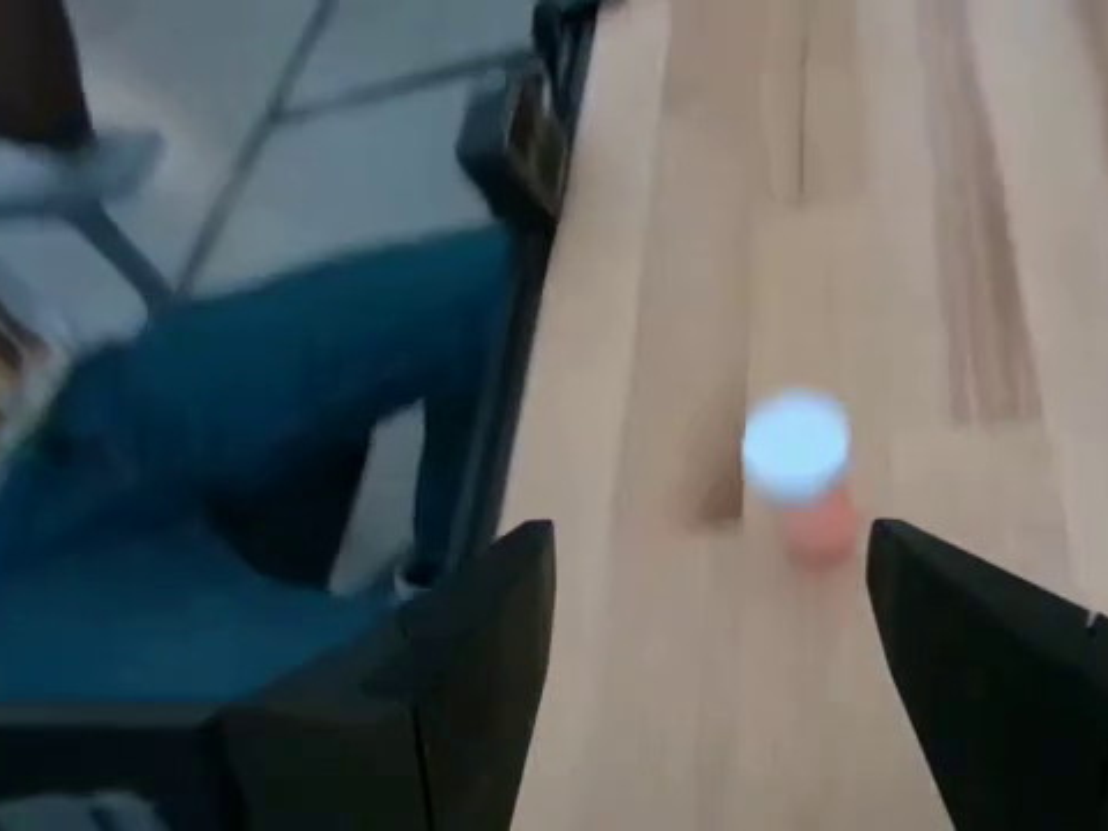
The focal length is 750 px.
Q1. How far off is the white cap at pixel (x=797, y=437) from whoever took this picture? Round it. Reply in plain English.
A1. The z-distance from the camera to the white cap at pixel (x=797, y=437) is 18 cm.

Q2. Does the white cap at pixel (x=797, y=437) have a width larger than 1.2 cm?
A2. Yep

